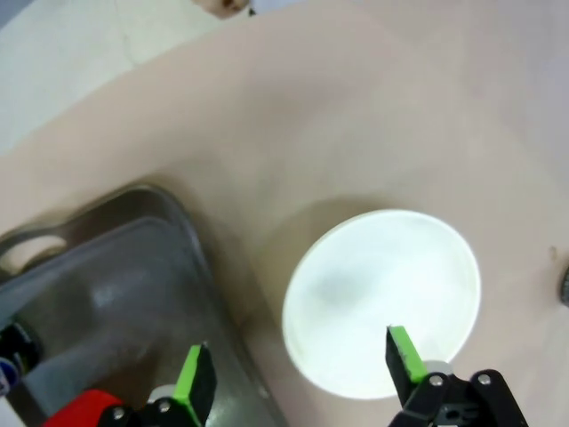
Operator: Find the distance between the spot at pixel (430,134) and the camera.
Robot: 0.200 metres.
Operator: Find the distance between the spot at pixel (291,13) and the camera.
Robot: 0.172 metres.
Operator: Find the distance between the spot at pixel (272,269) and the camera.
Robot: 0.207 metres.
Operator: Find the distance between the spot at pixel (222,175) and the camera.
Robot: 0.191 metres.
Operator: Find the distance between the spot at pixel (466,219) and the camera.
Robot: 0.218 metres.
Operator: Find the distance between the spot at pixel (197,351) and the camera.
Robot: 0.118 metres.
